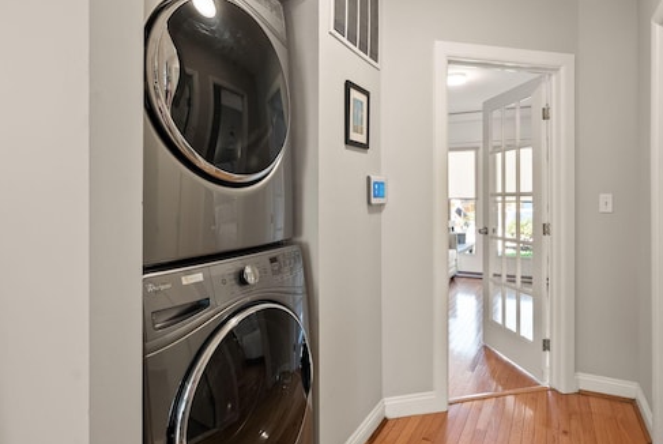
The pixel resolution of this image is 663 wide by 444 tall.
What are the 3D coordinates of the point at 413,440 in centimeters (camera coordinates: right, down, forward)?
(41, 107, 212)

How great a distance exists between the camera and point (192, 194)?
1.04 metres

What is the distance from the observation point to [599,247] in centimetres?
245

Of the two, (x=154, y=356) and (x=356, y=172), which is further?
(x=356, y=172)

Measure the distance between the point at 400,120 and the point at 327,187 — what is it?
854 mm

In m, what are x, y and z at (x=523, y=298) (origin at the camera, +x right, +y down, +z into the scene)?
(1.31, 0.52, 2.83)

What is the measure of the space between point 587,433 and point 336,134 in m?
1.94

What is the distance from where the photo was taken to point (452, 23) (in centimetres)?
234

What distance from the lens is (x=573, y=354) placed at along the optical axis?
99.2 inches

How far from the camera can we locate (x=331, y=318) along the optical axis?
5.75 ft

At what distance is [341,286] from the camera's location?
1833mm

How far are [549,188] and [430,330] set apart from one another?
1.14 metres

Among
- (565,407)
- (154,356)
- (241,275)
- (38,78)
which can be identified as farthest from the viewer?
(565,407)

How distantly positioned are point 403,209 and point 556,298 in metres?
1.13

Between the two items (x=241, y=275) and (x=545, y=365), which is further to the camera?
(x=545, y=365)

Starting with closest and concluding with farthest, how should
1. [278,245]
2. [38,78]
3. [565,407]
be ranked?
1. [38,78]
2. [278,245]
3. [565,407]

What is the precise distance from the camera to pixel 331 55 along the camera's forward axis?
1714 millimetres

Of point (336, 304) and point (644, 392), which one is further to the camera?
point (644, 392)

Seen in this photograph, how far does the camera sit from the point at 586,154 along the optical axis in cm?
244

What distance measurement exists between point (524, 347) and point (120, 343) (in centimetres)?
271

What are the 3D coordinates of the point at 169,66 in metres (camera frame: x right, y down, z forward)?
(-0.35, -0.35, 0.96)

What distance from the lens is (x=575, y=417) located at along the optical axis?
2257mm

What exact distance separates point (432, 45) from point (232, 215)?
1719 mm
